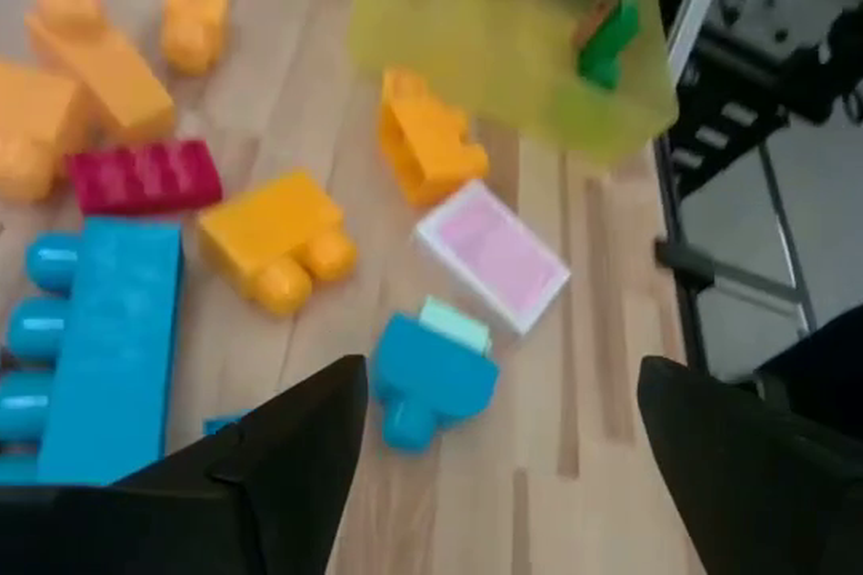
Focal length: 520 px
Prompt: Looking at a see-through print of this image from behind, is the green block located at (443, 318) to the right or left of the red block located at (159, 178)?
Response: left

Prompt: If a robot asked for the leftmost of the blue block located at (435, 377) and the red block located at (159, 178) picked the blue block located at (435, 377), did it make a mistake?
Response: yes

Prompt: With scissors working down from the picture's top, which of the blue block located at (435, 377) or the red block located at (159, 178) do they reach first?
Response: the red block

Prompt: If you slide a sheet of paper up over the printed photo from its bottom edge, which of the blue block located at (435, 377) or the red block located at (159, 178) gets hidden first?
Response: the blue block

